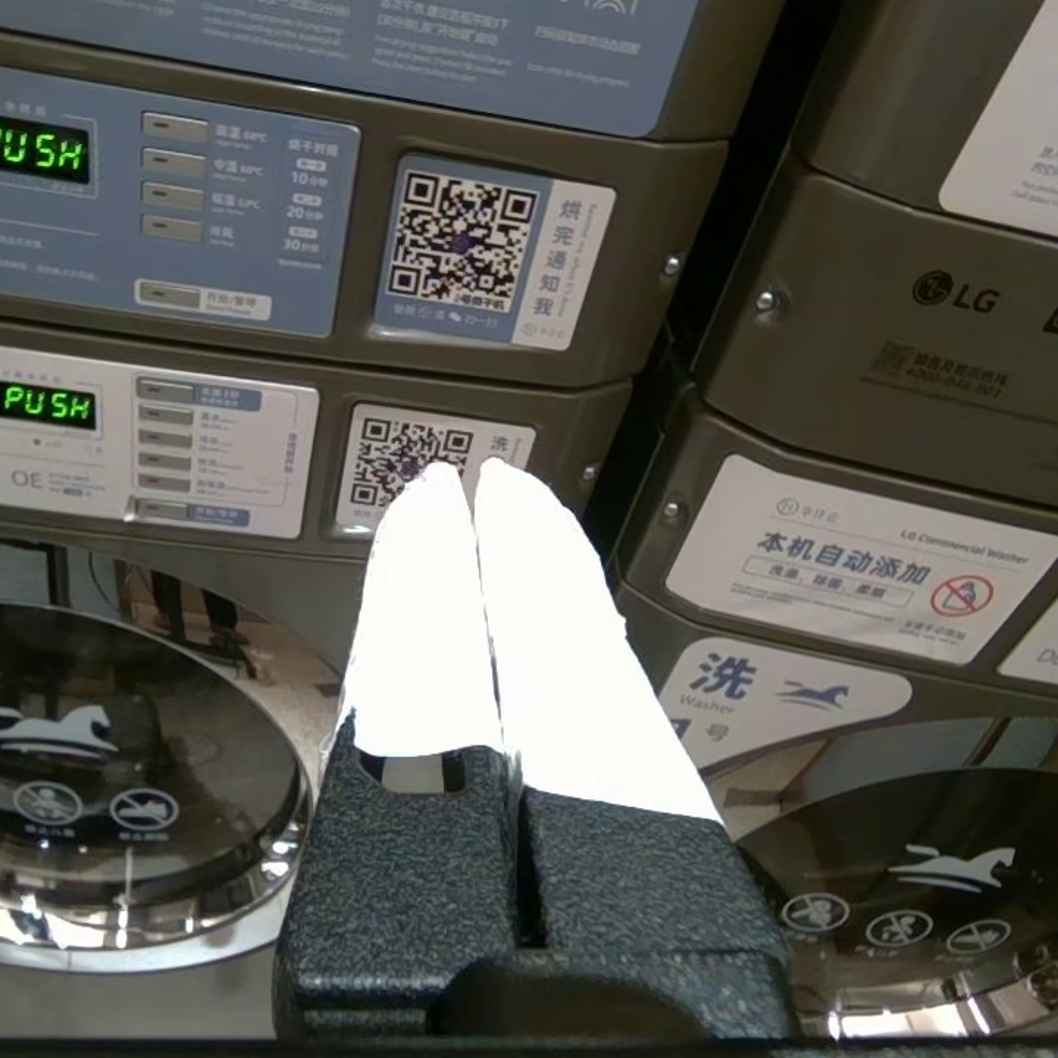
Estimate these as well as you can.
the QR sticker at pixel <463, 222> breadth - 6.3 centimetres
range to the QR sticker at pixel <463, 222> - 44.1 centimetres
